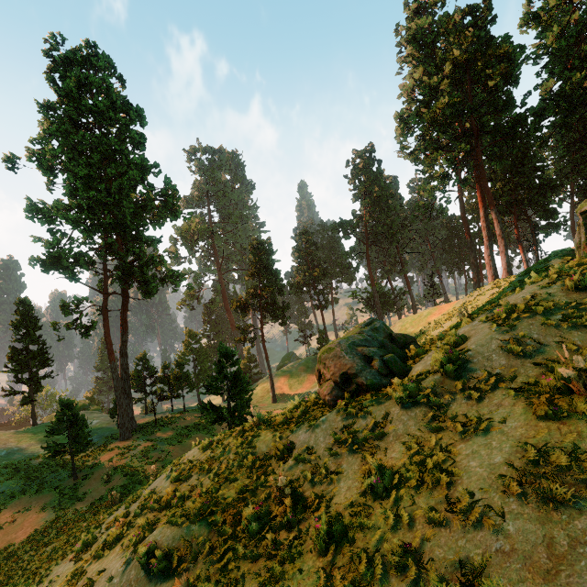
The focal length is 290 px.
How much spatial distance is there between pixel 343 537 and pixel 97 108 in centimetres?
3791

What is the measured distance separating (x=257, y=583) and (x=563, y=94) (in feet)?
141

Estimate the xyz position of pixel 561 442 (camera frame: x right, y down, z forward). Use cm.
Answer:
(385, 214, 421)

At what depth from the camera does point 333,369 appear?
10273mm

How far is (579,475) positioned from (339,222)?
55583 millimetres

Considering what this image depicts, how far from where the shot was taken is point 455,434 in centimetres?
586

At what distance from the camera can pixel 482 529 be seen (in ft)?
12.6

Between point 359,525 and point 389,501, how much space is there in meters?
0.64

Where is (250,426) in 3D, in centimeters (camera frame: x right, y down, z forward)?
(-164, 514, 1131)

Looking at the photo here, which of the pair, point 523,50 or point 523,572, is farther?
point 523,50

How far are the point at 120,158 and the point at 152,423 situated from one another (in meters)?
27.9

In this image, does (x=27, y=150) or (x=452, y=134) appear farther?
(x=452, y=134)

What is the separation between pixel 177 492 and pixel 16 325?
4196cm

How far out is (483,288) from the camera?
106 ft

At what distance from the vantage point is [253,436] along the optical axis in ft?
34.3

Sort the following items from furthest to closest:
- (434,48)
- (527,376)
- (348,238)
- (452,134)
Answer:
(348,238) > (434,48) > (452,134) > (527,376)

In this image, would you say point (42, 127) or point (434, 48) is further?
point (434, 48)

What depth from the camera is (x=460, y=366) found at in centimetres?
741

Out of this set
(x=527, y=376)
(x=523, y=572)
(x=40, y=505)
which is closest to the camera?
(x=523, y=572)

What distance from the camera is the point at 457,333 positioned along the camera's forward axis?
33.0ft

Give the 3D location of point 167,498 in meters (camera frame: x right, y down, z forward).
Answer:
(-4.00, 6.50, 9.30)

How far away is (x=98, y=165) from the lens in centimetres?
2888

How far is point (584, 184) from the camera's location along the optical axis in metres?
37.5
